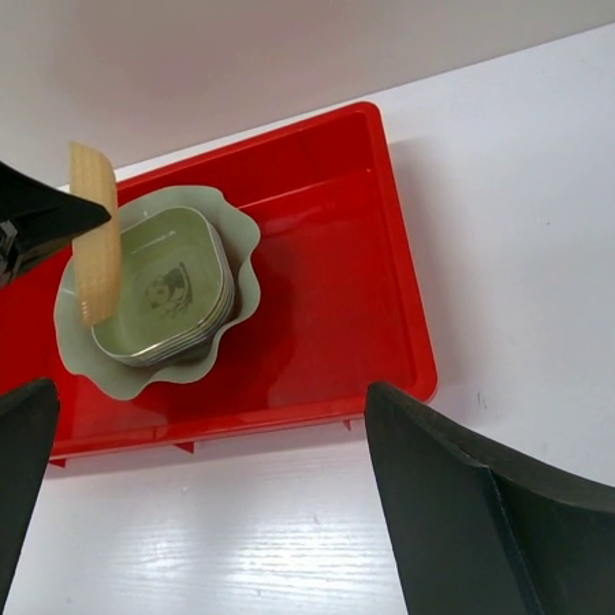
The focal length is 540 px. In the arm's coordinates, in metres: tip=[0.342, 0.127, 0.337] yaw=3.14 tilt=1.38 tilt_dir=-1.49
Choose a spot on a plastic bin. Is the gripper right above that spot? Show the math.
Plastic bin: pixel (402, 274)
Where the gripper would land: (397, 529)
Offset right in the image: about 0.041 m
Offset up in the image: about 0.171 m
Image right, in the arm's axes = (cos(yaw), sin(yaw)) = (cos(3.14), sin(3.14)) = (-1.000, 0.002)
Image up, in the arm's axes = (-sin(yaw), cos(yaw)) = (-0.002, -1.000)
Move = offset right * image right + offset up * image up = 0.041 * (-1.000, 0.002) + 0.171 * (-0.002, -1.000) = (-0.041, -0.171) m
Goal = tip + move = (0.342, 0.127) + (-0.041, -0.171) = (0.301, -0.044) m
Length of the move = sqrt((-0.041)^2 + (-0.171)^2) = 0.176 m
Lined up (within 0.02 m)? 0.176 >= 0.02, so no
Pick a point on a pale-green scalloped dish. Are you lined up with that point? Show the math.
Pale-green scalloped dish: pixel (245, 246)
Where the gripper would land: (397, 529)
Offset right in the image: about -0.092 m
Offset up in the image: about 0.244 m
Image right, in the arm's axes = (cos(yaw), sin(yaw)) = (cos(3.14), sin(3.14)) = (-1.000, 0.002)
Image up, in the arm's axes = (-sin(yaw), cos(yaw)) = (-0.002, -1.000)
Move = offset right * image right + offset up * image up = -0.092 * (-1.000, 0.002) + 0.244 * (-0.002, -1.000) = (0.092, -0.244) m
Goal = tip + move = (0.342, 0.127) + (0.092, -0.244) = (0.434, -0.117) m
Length of the move = sqrt(0.092^2 + (-0.244)^2) = 0.261 m
Lined up (within 0.02 m)? 0.261 >= 0.02, so no
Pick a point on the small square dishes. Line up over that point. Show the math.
Small square dishes: pixel (170, 287)
Where the gripper would land: (397, 529)
Offset right in the image: about -0.183 m
Offset up in the image: about 0.234 m
Image right, in the arm's axes = (cos(yaw), sin(yaw)) = (cos(3.14), sin(3.14)) = (-1.000, 0.002)
Image up, in the arm's axes = (-sin(yaw), cos(yaw)) = (-0.002, -1.000)
Move = offset right * image right + offset up * image up = -0.183 * (-1.000, 0.002) + 0.234 * (-0.002, -1.000) = (0.183, -0.234) m
Goal = tip + move = (0.342, 0.127) + (0.183, -0.234) = (0.525, -0.107) m
Length of the move = sqrt(0.183^2 + (-0.234)^2) = 0.297 m
Lined up before the move (within 0.02 m)? 0.297 >= 0.02, so no
